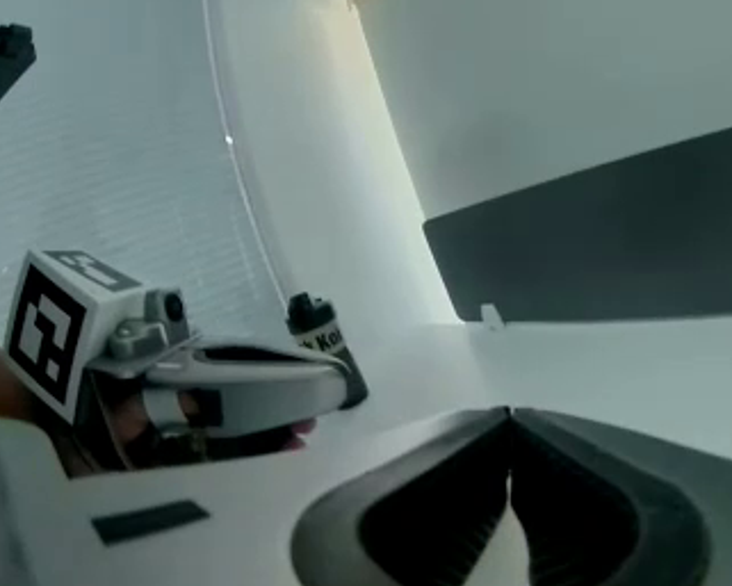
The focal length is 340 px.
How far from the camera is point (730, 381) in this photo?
8.73 inches

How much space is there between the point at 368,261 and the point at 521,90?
573 millimetres

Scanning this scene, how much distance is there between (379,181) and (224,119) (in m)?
0.426

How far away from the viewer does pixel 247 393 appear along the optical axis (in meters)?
0.188

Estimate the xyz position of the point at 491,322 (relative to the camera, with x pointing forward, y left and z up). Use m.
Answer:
(0.651, -0.238, -0.064)

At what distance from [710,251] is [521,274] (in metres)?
0.311

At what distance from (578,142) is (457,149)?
1.043 ft

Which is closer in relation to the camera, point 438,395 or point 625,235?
point 625,235

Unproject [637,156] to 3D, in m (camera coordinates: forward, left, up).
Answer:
(0.303, -0.317, 0.163)

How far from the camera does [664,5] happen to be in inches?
11.14

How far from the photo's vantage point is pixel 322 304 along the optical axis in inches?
24.69

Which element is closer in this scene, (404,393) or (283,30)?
(404,393)

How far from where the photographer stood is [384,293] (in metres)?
0.960

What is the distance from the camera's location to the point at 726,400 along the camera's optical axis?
0.695 feet

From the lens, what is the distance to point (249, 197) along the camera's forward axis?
0.844 m

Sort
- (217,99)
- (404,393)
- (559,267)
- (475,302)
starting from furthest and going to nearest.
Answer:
(217,99) > (475,302) > (404,393) > (559,267)

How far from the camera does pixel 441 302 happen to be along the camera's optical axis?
3.346 ft
